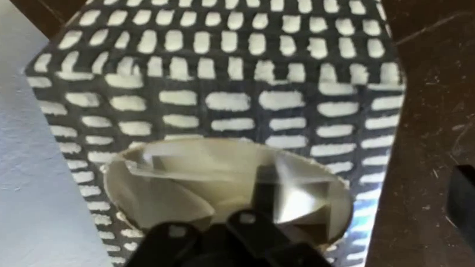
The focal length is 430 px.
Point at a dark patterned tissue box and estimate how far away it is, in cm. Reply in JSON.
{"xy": [225, 42], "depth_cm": 12.8}
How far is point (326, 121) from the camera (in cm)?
12.6
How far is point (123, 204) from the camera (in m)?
0.16
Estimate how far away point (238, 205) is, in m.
0.16
